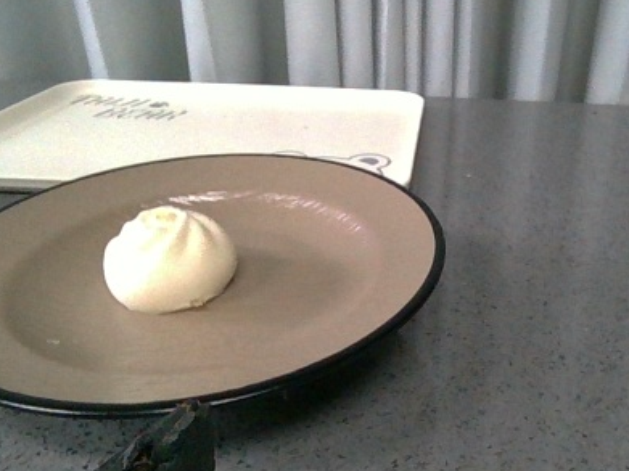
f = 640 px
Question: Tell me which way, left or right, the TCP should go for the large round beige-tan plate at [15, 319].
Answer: Left.

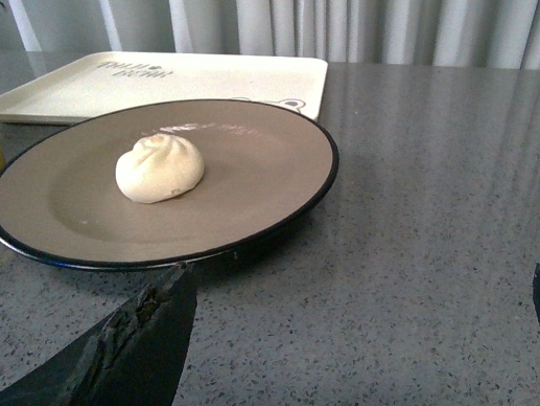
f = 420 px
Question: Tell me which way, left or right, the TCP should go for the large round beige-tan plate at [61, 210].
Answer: Left.

